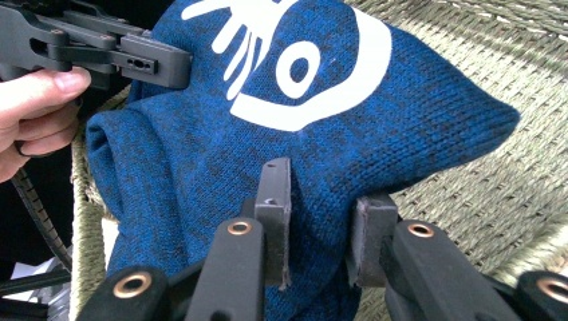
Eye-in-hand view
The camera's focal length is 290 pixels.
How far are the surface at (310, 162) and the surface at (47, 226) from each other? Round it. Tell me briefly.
Around 45 cm.

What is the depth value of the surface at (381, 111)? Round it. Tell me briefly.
I'd say 8 cm.

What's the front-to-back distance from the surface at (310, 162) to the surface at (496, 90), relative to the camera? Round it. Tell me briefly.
Just about 15 cm.

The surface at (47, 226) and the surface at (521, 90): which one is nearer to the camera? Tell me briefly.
Going with the surface at (521, 90).

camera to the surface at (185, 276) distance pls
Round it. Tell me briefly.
Roughly 7 cm.

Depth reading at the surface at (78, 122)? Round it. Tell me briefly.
I'd estimate 22 cm.

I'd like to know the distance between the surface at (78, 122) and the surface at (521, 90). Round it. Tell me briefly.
approx 36 cm

